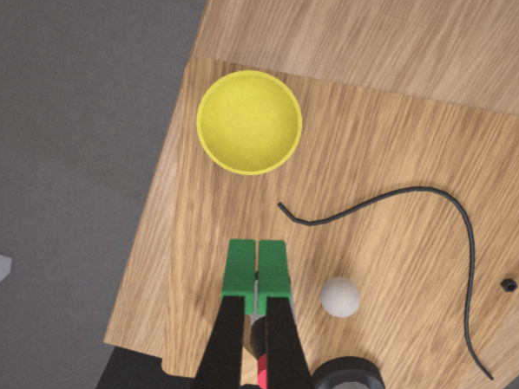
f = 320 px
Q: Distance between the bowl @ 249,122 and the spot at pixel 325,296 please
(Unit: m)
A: Looks like 0.186 m.
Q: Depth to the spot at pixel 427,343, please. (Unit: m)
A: Somewhere near 0.394 m.
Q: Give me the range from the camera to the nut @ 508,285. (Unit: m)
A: Its depth is about 0.355 m.
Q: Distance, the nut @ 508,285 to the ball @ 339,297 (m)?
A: Roughly 0.197 m.
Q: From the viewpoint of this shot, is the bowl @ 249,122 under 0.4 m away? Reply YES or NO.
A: YES
